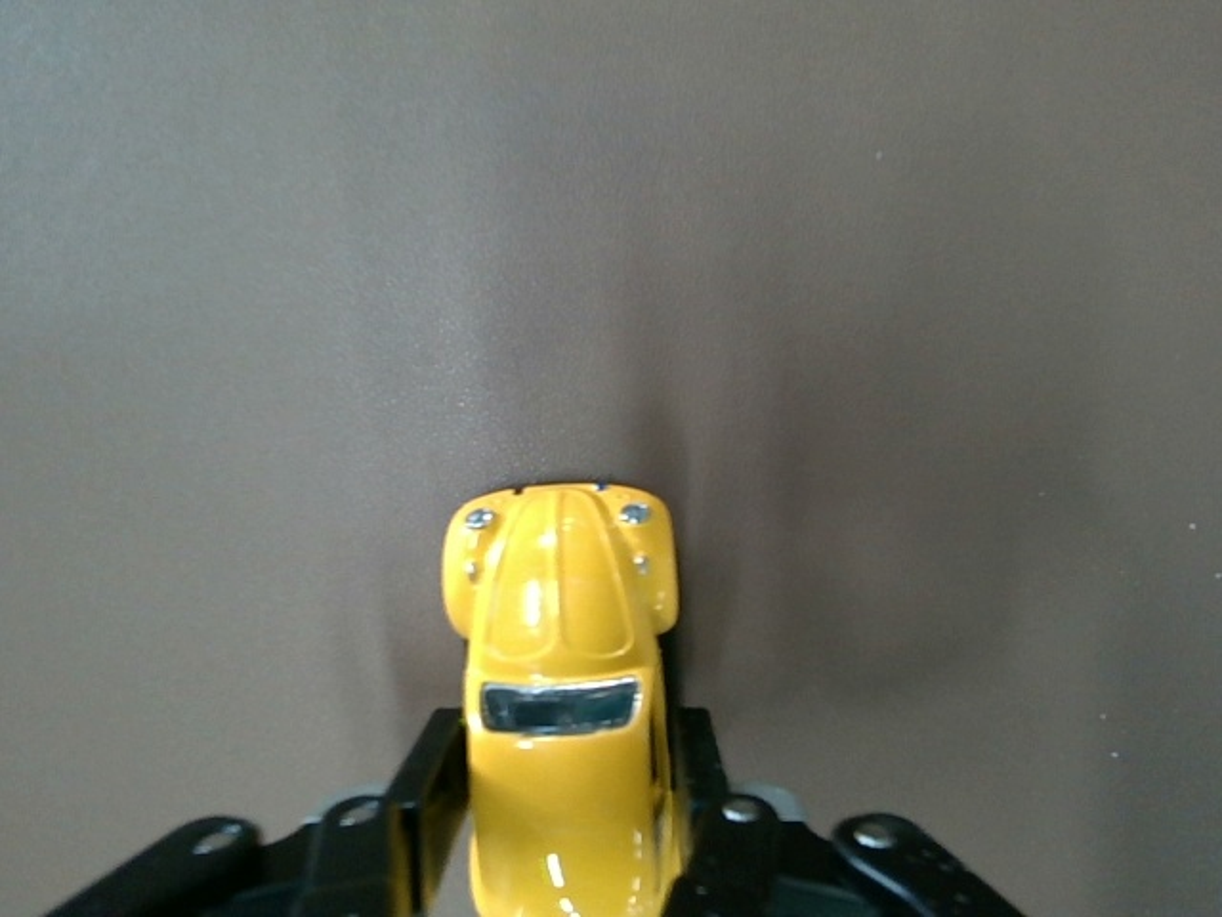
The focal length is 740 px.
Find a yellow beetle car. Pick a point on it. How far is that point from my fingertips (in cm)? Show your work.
Where the fingertips would meet: at (570, 746), depth ≈ 16.4 cm
Yellow beetle car: at (558, 572), depth ≈ 13.9 cm
Forward = object depth − fingertip depth = 13.9 − 16.4 = -2.5 cm
Right of the fingertips ≈ -0.1 cm
Down from the fingertips ≈ -4.2 cm
Distance = √(forward² + right² + down²) = √((-2.5)² + (-0.1)² + (-4.2)²) = 4.9 cm
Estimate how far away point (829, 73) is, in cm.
15.2
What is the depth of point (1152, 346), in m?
0.157
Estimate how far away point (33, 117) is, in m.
0.155
